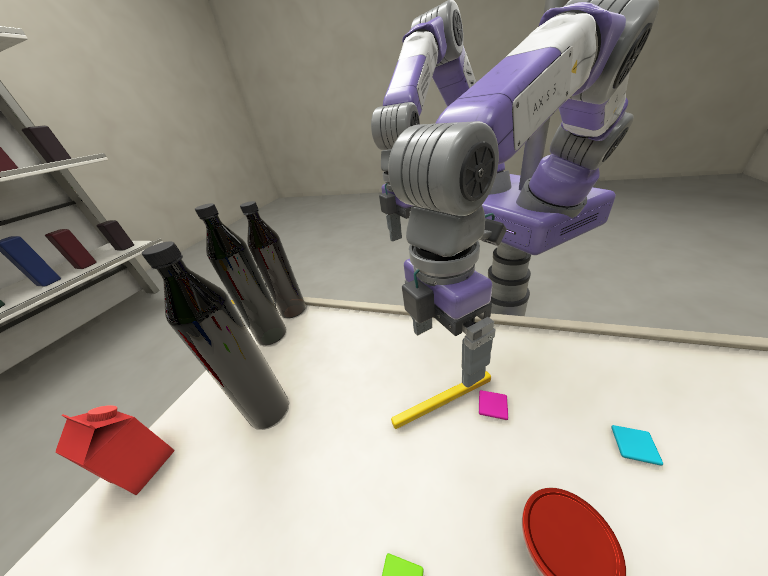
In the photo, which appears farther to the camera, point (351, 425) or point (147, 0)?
point (147, 0)

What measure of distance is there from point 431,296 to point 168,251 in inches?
12.11

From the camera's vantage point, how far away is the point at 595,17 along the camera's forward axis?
0.248 metres

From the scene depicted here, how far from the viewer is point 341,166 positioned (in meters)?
4.389

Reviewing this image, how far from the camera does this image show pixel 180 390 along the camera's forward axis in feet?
5.246

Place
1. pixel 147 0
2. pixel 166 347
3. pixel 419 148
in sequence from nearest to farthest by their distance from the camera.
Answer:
pixel 419 148, pixel 166 347, pixel 147 0

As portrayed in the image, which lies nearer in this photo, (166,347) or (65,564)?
(65,564)

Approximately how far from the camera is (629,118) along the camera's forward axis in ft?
1.718

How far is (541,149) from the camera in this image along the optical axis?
2.452 feet

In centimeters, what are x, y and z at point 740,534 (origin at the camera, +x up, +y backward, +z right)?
(-27.9, -30.5, 40.3)

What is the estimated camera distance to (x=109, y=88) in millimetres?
2729

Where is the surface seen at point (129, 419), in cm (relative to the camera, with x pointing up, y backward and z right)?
(-20.1, -41.0, -38.8)

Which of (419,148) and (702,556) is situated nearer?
(419,148)

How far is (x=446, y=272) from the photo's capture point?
250mm

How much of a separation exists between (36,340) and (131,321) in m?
0.544

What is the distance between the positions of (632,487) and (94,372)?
2.750 meters

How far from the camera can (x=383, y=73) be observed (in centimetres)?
350.0

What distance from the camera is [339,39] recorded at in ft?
11.255

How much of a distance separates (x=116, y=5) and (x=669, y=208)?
5.876 metres

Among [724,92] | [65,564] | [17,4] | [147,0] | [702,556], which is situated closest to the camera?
[702,556]

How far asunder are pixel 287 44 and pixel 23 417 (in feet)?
15.127

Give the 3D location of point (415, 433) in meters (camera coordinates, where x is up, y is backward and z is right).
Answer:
(-0.241, -0.445, 0.052)

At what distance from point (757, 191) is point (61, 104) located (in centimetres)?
661.2
